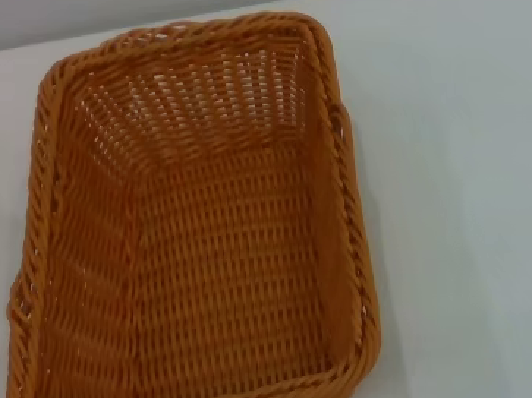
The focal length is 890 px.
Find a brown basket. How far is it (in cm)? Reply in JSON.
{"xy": [192, 305], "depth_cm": 60.0}
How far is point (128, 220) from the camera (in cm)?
64.6
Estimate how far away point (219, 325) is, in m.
0.589
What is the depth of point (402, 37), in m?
0.706
